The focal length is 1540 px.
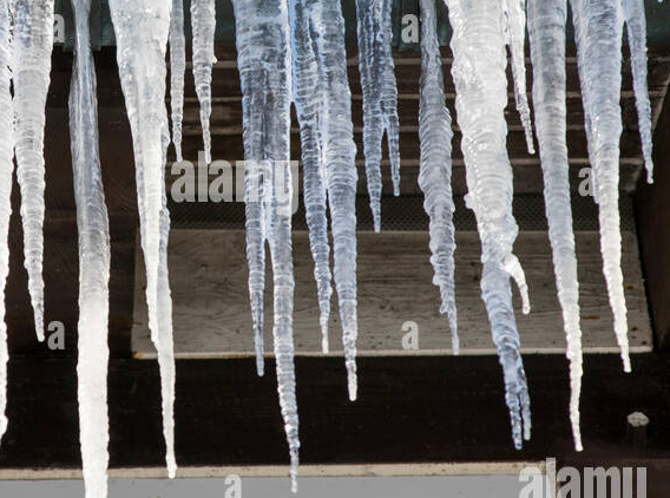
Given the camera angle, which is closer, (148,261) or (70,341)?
(148,261)

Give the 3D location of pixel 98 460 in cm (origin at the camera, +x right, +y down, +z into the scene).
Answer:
(-42, 37, 269)

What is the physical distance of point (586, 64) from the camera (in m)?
2.57

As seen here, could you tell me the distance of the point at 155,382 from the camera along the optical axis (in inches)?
139

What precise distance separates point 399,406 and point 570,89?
0.85 meters

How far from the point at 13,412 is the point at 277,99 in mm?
1298

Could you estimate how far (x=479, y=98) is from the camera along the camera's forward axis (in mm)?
2537

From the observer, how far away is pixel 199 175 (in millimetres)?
3628

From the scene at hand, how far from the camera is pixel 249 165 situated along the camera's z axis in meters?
2.59

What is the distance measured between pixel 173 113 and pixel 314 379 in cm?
118

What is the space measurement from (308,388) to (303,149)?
111 cm

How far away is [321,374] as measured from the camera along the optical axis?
143 inches

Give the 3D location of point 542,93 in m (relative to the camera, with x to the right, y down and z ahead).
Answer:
(0.34, -0.26, 2.59)

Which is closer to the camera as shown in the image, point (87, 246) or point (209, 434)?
point (87, 246)

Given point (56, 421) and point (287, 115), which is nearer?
point (287, 115)

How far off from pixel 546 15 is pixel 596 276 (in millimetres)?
1480

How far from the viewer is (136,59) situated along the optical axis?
2.46 meters

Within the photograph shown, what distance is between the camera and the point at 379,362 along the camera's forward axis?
12.1 ft

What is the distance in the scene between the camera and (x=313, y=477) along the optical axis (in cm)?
370

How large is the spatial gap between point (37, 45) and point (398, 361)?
58.6 inches

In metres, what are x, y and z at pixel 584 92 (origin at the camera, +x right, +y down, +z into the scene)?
(0.42, -0.26, 2.61)
